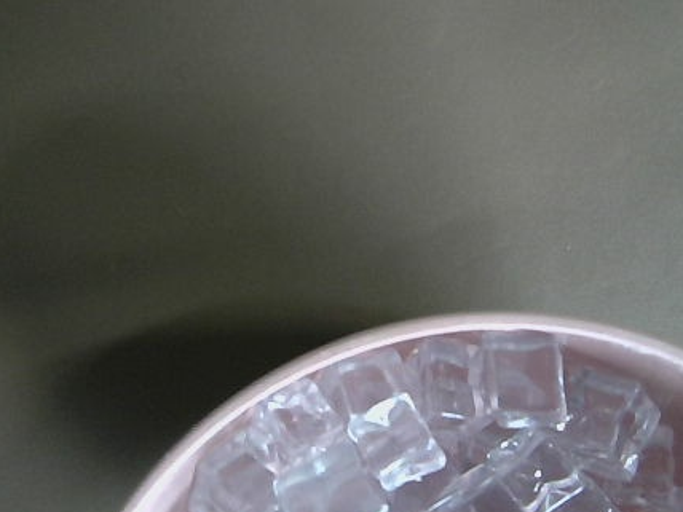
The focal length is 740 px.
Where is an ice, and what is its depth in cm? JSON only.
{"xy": [517, 366], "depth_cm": 20.4}
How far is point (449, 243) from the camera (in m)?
0.258
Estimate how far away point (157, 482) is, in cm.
16.4
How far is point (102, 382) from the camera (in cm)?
26.0
